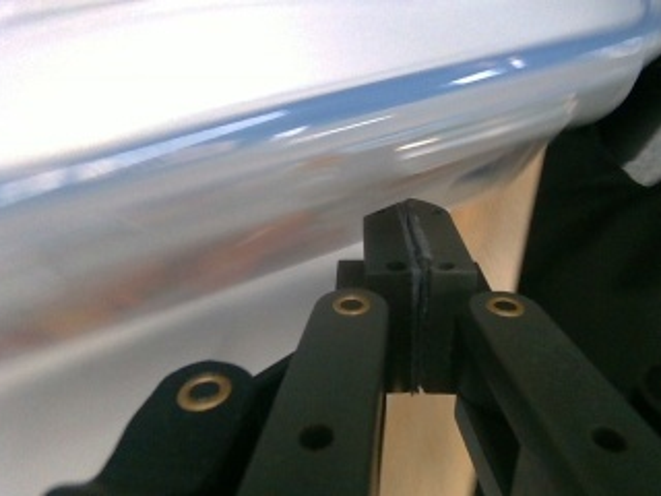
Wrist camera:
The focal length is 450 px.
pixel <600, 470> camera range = 4.4cm
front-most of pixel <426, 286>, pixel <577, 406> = pixel <577, 406>
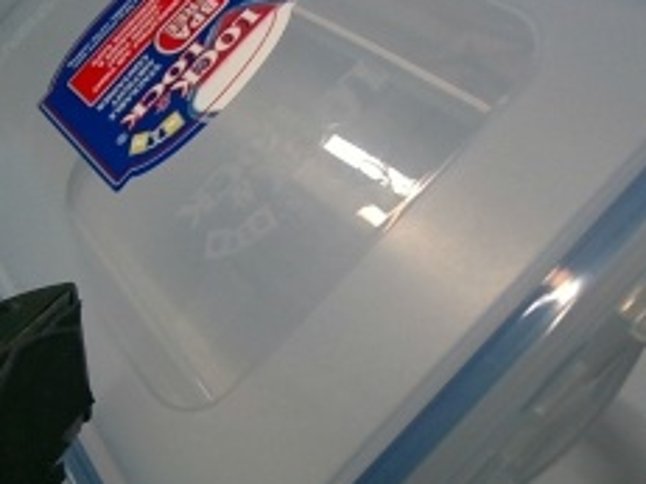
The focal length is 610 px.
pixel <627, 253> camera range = 7.9cm
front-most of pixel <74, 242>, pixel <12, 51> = pixel <74, 242>
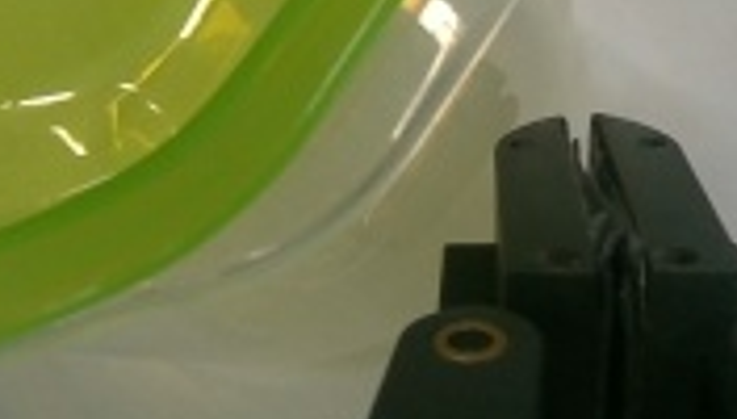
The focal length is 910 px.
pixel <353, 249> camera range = 11.5cm
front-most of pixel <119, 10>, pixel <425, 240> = pixel <425, 240>
